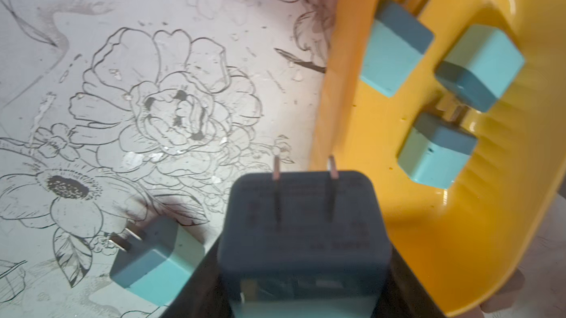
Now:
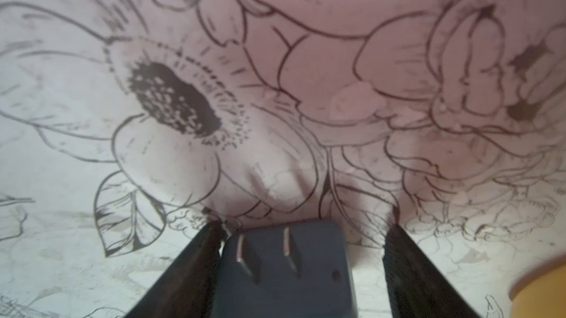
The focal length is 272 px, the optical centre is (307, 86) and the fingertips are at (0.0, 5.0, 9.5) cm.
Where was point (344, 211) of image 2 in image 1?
[169, 208]
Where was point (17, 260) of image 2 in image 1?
[26, 310]
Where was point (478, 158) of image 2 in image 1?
[202, 159]
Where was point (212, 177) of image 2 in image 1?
[98, 214]
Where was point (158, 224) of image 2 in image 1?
[88, 252]
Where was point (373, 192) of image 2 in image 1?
[173, 193]
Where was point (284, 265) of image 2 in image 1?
[139, 242]
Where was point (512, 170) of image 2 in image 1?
[222, 158]
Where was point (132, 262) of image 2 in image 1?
[86, 285]
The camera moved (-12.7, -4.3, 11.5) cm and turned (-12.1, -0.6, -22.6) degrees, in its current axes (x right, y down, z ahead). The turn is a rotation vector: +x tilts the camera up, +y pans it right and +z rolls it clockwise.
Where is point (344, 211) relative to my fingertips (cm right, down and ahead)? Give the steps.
Match in image 1: (169, 208)
Lens distortion: small
Corrected for the turn = (169, 208) rotated by (12.1, 0.6, 22.6) degrees = (155, 88)
Shift in x = 155 − 344 = -189 px
Pixels from centre = 155 − 307 = -152 px
Depth = (focal length × move right − pixels from centre × move ahead) ÷ shift = (272 × (-12.7) − (-152) × 11.5) ÷ (-189) = (-3454.4 − (-1748)) ÷ (-189) = -1706.4 ÷ (-189) = 9.0 cm
Right of the camera ≈ 1.2 cm
Down from the camera ≈ 3.9 cm
Offset = (right, down, depth) − fingertips = (1.2, 3.9, 9.0) − (0.0, 5.0, 9.5) = (1.2, -1.1, -0.5) cm
Would closing now pinch that exact spot? maybe
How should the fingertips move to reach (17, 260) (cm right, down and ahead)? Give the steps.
Match in image 1: (26, 310)
Lens distortion: small, but non-square pixels can throw off triangulation
Estimated depth ≈ 10.4 cm
Right of the camera ≈ -11.1 cm
Down from the camera ≈ 6.3 cm
Offset = (right, down, depth) − fingertips = (-11.1, 6.3, 10.4) − (0.0, 5.0, 9.5) = (-11.1, 1.3, 0.9) cm
Would closing now pinch that exact spot? no
